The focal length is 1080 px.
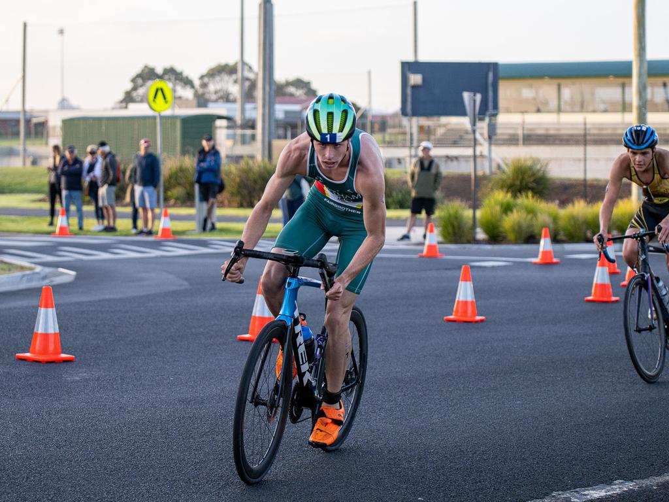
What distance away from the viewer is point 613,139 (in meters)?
44.6

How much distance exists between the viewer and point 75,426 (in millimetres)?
6461

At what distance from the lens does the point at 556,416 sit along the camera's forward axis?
6848 millimetres

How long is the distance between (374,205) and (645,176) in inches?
132

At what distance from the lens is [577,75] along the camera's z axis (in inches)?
2064

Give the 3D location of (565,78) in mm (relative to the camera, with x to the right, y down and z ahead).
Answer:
(11393, -8493, 53156)

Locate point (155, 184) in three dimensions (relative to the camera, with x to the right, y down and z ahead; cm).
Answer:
(-358, -134, 2150)

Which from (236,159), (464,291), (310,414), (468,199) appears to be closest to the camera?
(310,414)

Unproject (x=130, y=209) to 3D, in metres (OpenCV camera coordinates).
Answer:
(-6.17, -1.25, 32.56)

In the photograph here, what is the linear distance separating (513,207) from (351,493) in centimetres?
1805

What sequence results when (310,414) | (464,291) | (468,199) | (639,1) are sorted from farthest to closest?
(468,199) > (639,1) > (464,291) > (310,414)

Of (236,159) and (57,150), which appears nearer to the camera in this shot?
(57,150)

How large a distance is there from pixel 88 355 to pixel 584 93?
47.2m

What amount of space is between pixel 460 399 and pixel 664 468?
1.99m

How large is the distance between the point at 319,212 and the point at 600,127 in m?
43.0

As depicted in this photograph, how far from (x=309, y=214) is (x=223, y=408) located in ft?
5.63

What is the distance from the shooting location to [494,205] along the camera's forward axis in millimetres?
22359

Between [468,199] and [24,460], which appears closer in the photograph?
[24,460]

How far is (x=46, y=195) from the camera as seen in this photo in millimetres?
38781

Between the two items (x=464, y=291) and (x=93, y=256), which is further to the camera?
(x=93, y=256)

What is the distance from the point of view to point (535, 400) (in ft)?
24.1

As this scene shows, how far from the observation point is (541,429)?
255 inches

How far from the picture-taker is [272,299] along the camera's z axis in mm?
5707
